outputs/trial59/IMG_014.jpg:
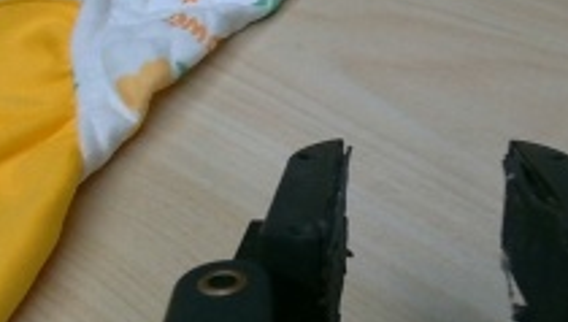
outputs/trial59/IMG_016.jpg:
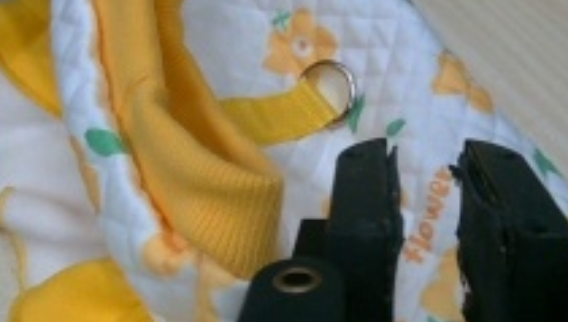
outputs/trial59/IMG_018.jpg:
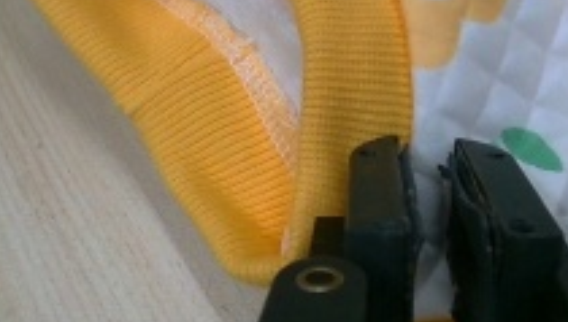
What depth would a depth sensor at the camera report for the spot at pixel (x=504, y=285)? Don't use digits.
Seven centimetres.
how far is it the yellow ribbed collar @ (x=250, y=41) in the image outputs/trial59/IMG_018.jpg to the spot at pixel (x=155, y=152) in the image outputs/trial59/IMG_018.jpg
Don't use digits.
Three centimetres.
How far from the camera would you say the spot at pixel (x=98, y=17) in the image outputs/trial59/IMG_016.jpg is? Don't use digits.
Seventeen centimetres.
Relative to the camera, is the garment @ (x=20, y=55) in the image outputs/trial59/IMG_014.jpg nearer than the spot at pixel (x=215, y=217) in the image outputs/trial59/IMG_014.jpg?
Nope.
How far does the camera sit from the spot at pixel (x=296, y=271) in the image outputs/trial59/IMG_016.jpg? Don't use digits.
Seven centimetres.
